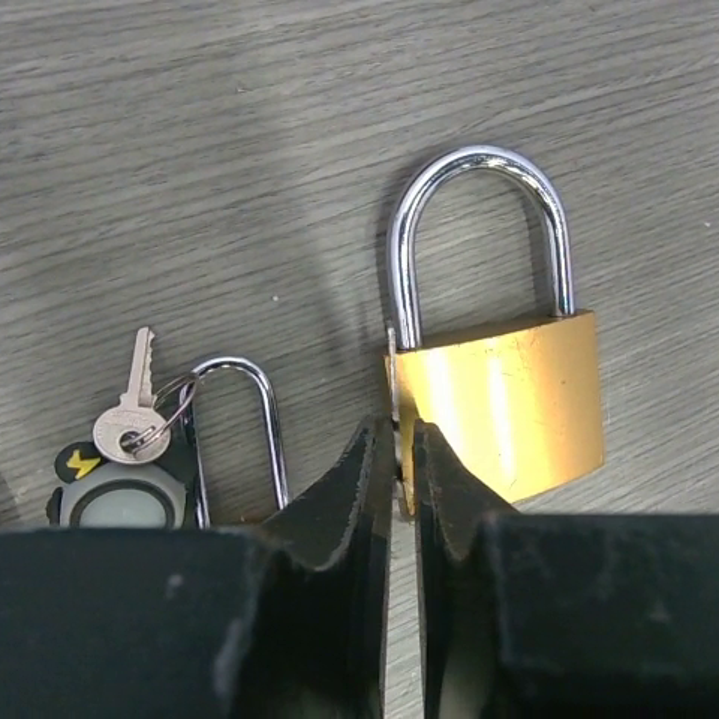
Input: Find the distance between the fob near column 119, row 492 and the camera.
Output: 12.9 cm
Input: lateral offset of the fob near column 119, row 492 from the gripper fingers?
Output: Left 6.3 cm
